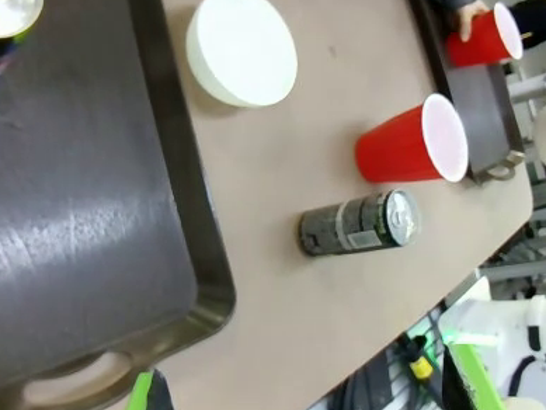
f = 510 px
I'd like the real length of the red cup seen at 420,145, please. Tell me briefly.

Roughly 0.125 m at its longest.

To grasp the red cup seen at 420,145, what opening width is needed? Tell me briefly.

0.078 m, roughly.

